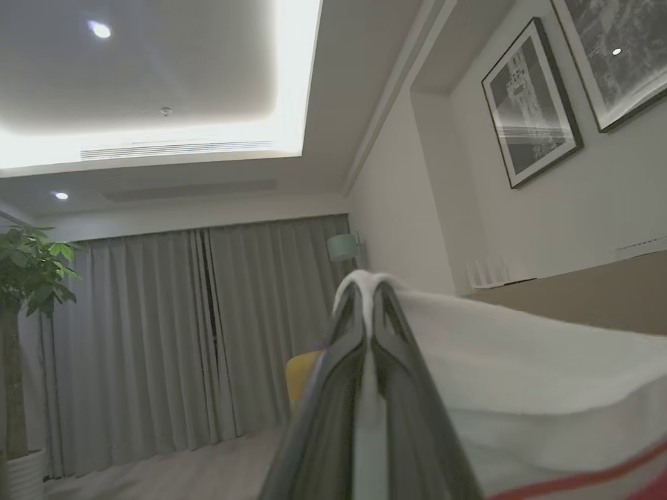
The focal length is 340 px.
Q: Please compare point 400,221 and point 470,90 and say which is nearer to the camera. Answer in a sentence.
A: The closer one is point 470,90.
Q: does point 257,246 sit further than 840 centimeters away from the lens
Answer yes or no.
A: no
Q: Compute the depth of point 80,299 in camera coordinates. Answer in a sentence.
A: It's 321 centimeters away.
